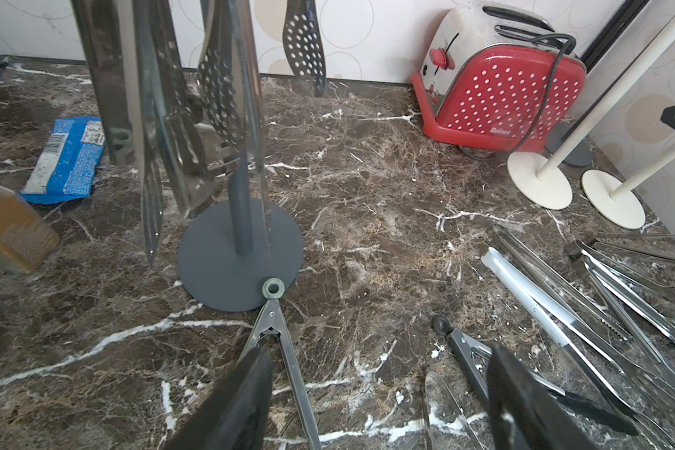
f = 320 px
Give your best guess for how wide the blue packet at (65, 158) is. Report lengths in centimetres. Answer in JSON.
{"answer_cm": 6.4}

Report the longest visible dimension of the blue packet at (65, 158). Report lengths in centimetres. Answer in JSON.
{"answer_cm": 12.2}

